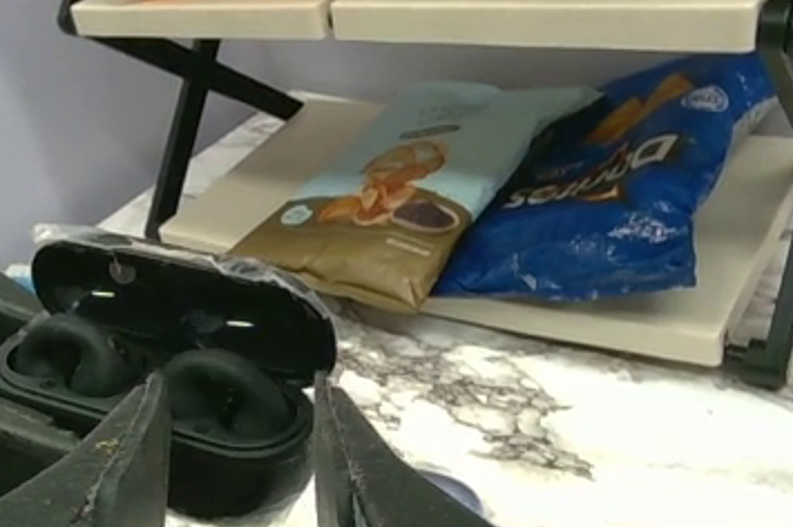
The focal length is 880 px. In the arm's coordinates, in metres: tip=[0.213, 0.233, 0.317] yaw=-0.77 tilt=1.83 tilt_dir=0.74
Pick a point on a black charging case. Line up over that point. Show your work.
Black charging case: pixel (150, 302)
Where the gripper would land: (248, 437)
Error right in the picture ≈ -0.016 m
Error up in the picture ≈ 0.026 m
Picture right, in the arm's axes = (cos(yaw), sin(yaw)) = (cos(-0.77), sin(-0.77)) = (0.718, -0.696)
Picture up, in the arm's axes = (-sin(yaw), cos(yaw)) = (0.696, 0.718)
Move = error right × picture right + error up × picture up = -0.016 × (0.718, -0.696) + 0.026 × (0.696, 0.718) = (0.007, 0.030) m
New position = tip + move = (0.213, 0.233) + (0.007, 0.030) = (0.220, 0.263) m
Length of the move = √(0.007² + 0.030²) = 0.031 m
Lined up before moving (within 0.02 m)? 0.031 ≥ 0.02, so no
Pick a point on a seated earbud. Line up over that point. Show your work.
Seated earbud: pixel (72, 351)
Where the gripper would land: (248, 437)
Error right in the picture ≈ -0.032 m
Error up in the picture ≈ 0.020 m
Picture right, in the arm's axes = (cos(yaw), sin(yaw)) = (cos(-0.77), sin(-0.77)) = (0.718, -0.696)
Picture up, in the arm's axes = (-sin(yaw), cos(yaw)) = (0.696, 0.718)
Move = error right × picture right + error up × picture up = -0.032 × (0.718, -0.696) + 0.020 × (0.696, 0.718) = (-0.009, 0.037) m
New position = tip + move = (0.213, 0.233) + (-0.009, 0.037) = (0.204, 0.270) m
Length of the move = √((-0.009)² + 0.037²) = 0.038 m
Lined up before moving (within 0.02 m)? 0.038 ≥ 0.02, so no
